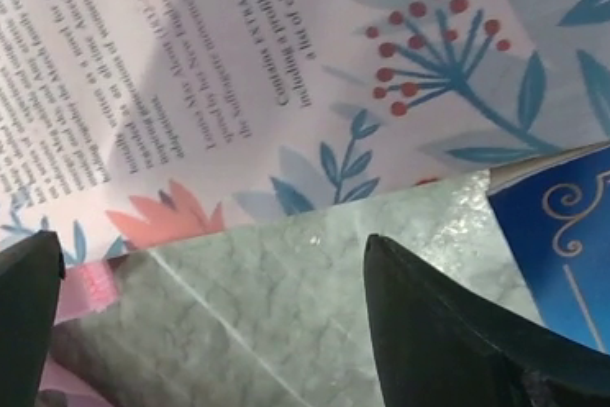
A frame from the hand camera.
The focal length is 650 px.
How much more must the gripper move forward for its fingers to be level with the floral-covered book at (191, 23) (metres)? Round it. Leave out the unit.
0.03
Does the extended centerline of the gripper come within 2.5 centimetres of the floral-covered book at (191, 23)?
No.
